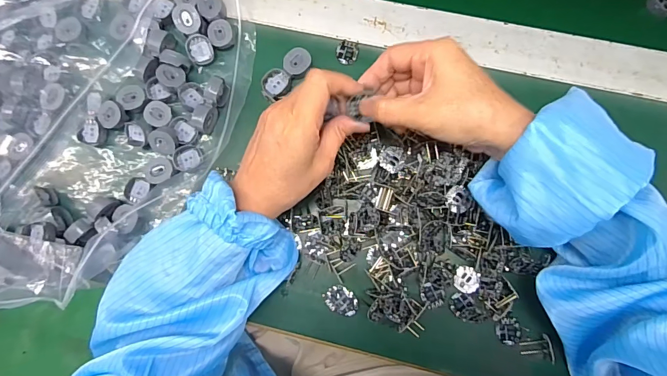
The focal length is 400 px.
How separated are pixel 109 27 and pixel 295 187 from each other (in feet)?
0.913

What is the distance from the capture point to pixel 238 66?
41.2cm

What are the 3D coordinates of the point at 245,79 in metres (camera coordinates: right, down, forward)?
(-0.091, -0.112, 0.409)

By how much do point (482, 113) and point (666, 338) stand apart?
7.74 inches

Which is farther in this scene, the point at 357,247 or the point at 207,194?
the point at 357,247

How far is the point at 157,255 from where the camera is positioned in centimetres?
33.4

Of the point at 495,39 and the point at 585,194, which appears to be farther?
the point at 495,39

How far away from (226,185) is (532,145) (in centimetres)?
22.9

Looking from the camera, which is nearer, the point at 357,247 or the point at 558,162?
the point at 558,162

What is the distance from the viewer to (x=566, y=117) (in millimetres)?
273

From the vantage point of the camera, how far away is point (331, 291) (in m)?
0.380

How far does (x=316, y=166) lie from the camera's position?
32.4cm

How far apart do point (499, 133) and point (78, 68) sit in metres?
0.423

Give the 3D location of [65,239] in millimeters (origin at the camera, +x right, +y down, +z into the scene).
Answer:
(-254, 49, 375)

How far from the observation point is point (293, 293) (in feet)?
1.287

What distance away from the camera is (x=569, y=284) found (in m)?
0.324

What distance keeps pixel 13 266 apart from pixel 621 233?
53.1cm

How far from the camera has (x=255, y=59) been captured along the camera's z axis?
0.411 meters

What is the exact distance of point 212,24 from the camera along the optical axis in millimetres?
402

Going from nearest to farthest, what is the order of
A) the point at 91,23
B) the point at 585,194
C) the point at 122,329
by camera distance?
the point at 585,194 → the point at 122,329 → the point at 91,23

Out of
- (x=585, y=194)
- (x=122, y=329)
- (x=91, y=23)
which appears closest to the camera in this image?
(x=585, y=194)

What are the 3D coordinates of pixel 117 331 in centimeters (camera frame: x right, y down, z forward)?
(-17.5, 11.6, 32.1)

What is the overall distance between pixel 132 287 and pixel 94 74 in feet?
0.765
